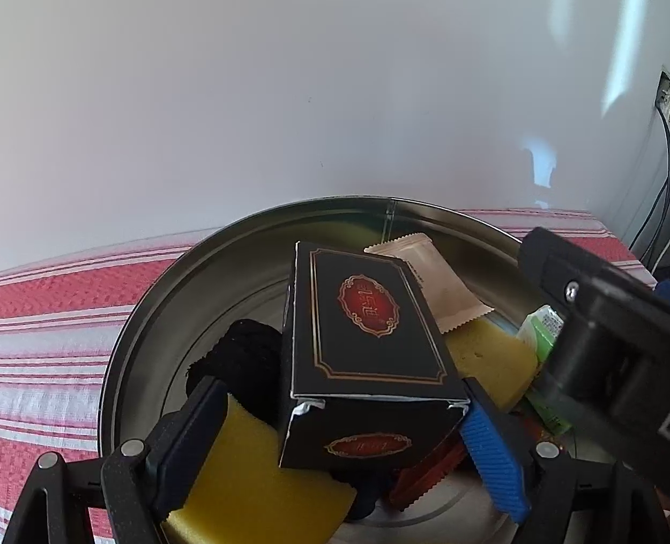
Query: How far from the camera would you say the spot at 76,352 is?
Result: 18.3 cm
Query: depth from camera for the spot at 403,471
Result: 12.8 cm
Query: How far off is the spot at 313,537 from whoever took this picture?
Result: 8.4 cm
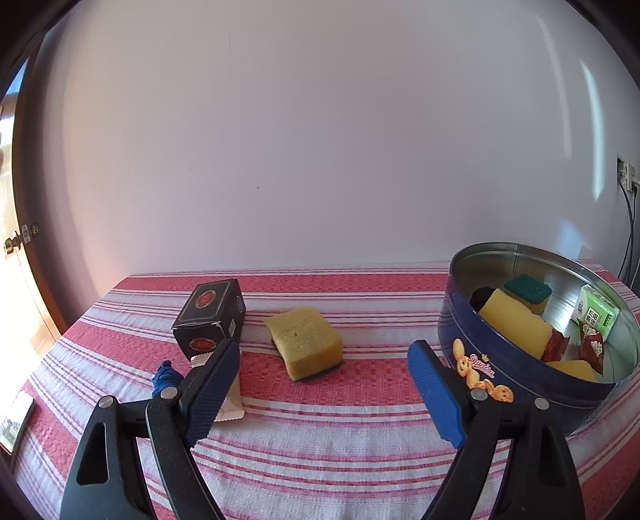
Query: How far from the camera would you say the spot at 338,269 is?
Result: 39.2 cm
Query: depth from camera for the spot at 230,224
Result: 38.2 cm
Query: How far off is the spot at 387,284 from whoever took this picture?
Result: 33.7 cm
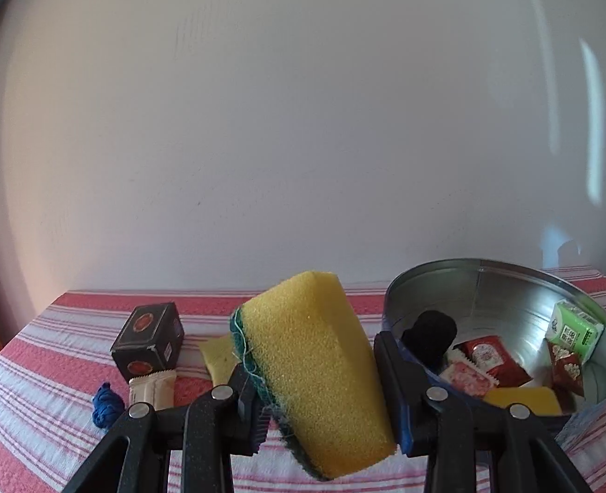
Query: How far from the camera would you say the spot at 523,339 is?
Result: 24.6 cm
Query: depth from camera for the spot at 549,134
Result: 33.5 cm
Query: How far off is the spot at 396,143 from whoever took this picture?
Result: 36.3 cm
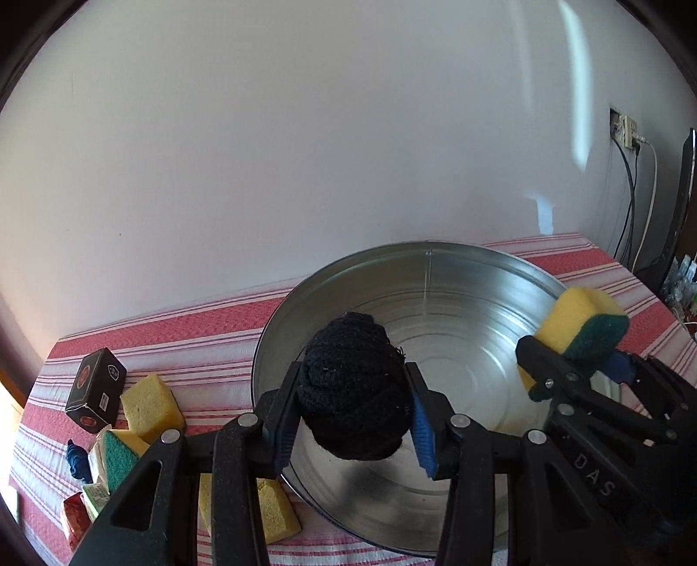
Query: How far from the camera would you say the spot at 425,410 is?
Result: 8.1 cm
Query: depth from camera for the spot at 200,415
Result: 20.0 cm
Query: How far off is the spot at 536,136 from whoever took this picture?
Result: 27.9 cm
